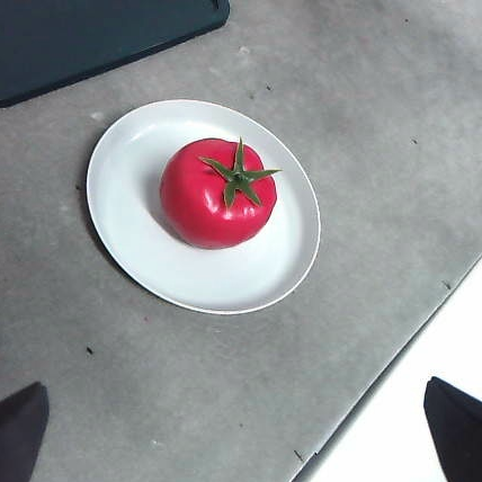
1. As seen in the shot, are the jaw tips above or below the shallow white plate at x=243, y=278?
Below.
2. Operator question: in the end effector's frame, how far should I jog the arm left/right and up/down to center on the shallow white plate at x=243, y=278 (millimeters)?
3 millimeters right, then 73 millimeters down.
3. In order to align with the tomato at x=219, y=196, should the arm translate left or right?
Left.
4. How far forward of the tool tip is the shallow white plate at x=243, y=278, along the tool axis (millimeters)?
263 millimeters.
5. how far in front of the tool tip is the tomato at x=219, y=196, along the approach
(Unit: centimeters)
23.8 centimeters.
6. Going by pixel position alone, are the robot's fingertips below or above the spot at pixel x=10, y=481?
Above.
